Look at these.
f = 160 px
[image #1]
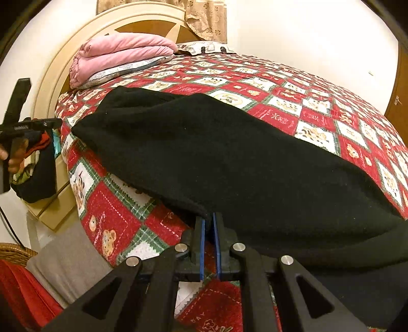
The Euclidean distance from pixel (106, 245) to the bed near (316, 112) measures 45.9 cm.
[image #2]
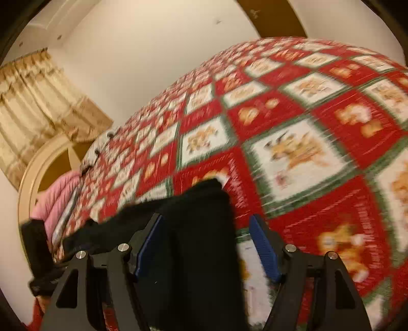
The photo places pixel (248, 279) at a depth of 9.7 cm.
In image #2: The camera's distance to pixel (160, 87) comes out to 193.0 cm.
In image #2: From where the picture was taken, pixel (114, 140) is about 103.7 cm away.
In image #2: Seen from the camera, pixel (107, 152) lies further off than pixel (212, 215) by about 74.5 cm.
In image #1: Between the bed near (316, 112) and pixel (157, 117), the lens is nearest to pixel (157, 117).
